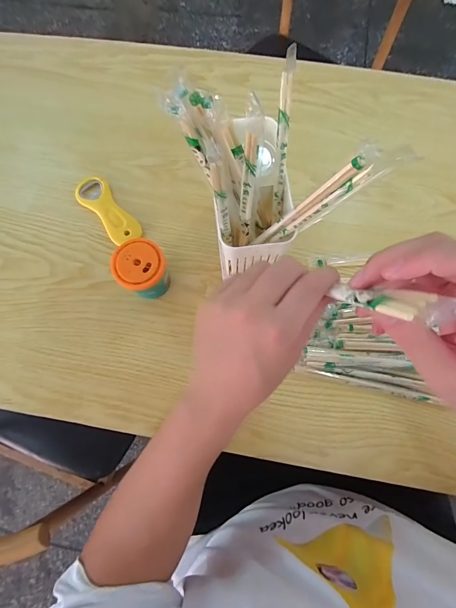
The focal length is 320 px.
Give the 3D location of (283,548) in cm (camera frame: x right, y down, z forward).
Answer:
(5.6, 24.4, 32.2)

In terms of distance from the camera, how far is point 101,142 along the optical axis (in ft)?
1.593

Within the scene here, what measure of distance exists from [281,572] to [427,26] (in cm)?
206.5

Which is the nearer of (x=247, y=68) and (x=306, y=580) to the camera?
(x=306, y=580)

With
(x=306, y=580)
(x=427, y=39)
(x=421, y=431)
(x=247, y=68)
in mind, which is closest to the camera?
(x=306, y=580)

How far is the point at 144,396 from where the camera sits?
0.389 metres

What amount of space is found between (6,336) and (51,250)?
12.5 centimetres

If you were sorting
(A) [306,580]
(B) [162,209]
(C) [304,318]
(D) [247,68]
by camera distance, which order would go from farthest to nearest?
(D) [247,68] → (B) [162,209] → (A) [306,580] → (C) [304,318]

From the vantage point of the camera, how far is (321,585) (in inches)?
9.98

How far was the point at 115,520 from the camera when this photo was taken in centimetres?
29.2

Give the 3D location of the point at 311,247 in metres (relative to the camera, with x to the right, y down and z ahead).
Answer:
(0.114, -0.077, 0.442)

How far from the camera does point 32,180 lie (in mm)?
474

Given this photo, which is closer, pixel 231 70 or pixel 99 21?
pixel 231 70

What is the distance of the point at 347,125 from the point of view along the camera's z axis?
486 millimetres

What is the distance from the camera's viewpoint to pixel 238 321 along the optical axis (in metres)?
0.225

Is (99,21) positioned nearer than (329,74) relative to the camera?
No

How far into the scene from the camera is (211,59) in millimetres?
524

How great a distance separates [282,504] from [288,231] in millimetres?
342

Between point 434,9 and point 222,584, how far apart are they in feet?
7.182

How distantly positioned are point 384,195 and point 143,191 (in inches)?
13.57

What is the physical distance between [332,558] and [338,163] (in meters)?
0.487

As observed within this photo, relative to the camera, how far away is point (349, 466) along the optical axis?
37.1cm

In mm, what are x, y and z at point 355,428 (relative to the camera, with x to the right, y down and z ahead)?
(151, 148, 382)
